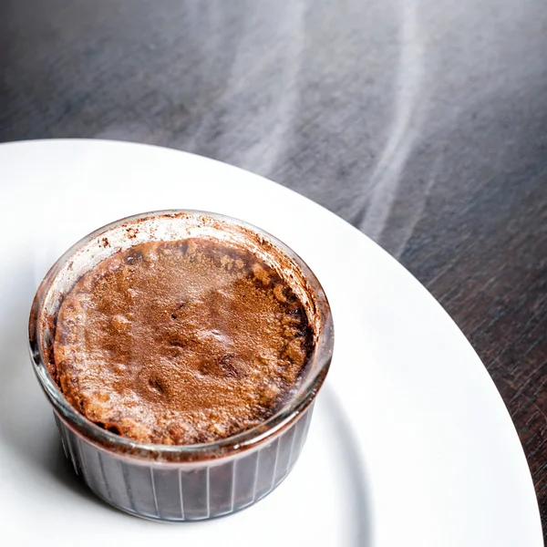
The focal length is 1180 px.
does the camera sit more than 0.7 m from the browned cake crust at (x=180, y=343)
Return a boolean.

False

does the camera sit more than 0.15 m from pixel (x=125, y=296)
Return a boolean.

True

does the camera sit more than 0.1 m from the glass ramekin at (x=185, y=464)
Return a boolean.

True

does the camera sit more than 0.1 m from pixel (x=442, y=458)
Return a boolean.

True

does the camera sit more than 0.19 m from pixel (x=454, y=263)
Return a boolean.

True

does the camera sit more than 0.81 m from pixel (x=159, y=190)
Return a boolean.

False

